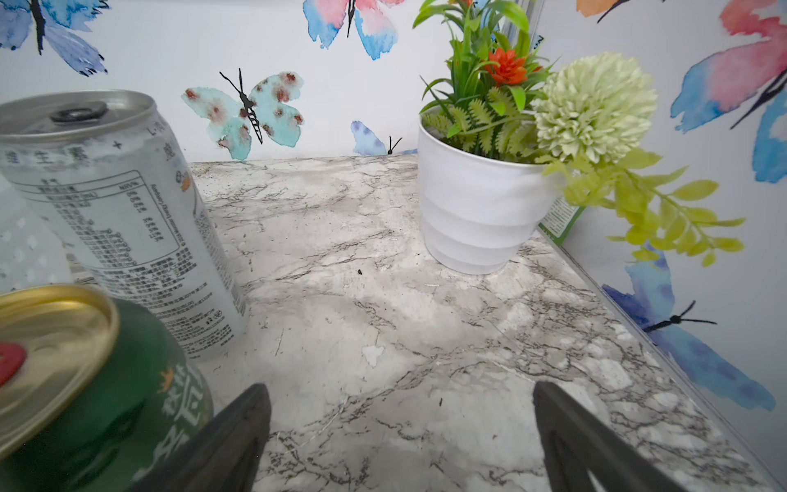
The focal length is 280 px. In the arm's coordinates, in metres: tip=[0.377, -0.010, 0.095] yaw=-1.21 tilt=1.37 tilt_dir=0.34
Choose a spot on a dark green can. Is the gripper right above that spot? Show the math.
Dark green can: pixel (105, 395)
Where the gripper would land: (386, 480)
Gap right in the image ≈ -0.077 m
Gap up in the image ≈ -0.011 m (measured in the arm's xy plane; from this camera angle, the point appears above the landing spot)
Image right, in the arm's axes = (cos(yaw), sin(yaw)) = (cos(-1.21), sin(-1.21)) = (0.353, -0.936)
Image up, in the arm's axes = (-sin(yaw), cos(yaw)) = (0.936, 0.353)
Move = gap right · image right + gap up · image up = -0.077 · (0.353, -0.936) + (-0.011) · (0.936, 0.353) = (-0.037, 0.068) m
Goal = tip + move = (0.377, -0.010) + (-0.037, 0.068) = (0.340, 0.058) m
Length of the move = √((-0.037)² + 0.068²) = 0.077 m
Lined up (within 0.02 m)? 0.077 ≥ 0.02, so no
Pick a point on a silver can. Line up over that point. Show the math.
Silver can: pixel (91, 158)
Where the gripper would land: (386, 480)
Gap right in the image ≈ -0.117 m
Gap up in the image ≈ 0.055 m
Image right, in the arm's axes = (cos(yaw), sin(yaw)) = (cos(-1.21), sin(-1.21)) = (0.353, -0.936)
Image up, in the arm's axes = (-sin(yaw), cos(yaw)) = (0.936, 0.353)
Move = gap right · image right + gap up · image up = -0.117 · (0.353, -0.936) + 0.055 · (0.936, 0.353) = (0.010, 0.129) m
Goal = tip + move = (0.377, -0.010) + (0.010, 0.129) = (0.387, 0.119) m
Length of the move = √(0.010² + 0.129²) = 0.129 m
Lined up before the move (within 0.02 m)? 0.129 ≥ 0.02, so no
